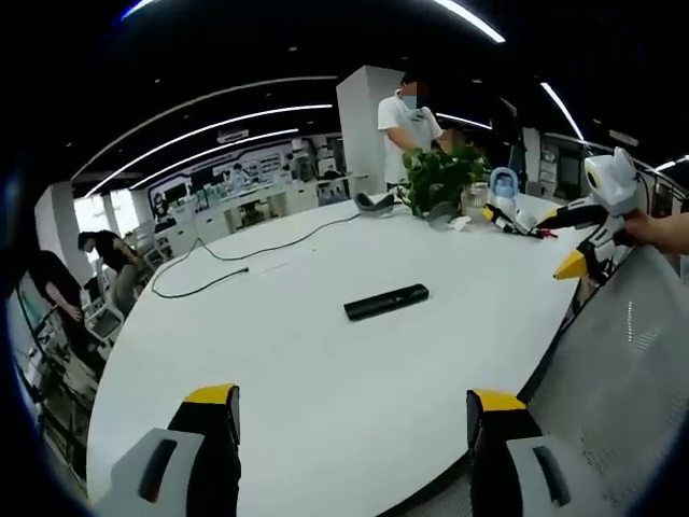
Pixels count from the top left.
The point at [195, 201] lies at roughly 237.6 cm from the camera.
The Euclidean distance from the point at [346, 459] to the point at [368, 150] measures 318.7 cm.
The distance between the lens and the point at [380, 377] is 26.5 cm.
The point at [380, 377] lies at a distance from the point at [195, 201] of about 327.1 cm.
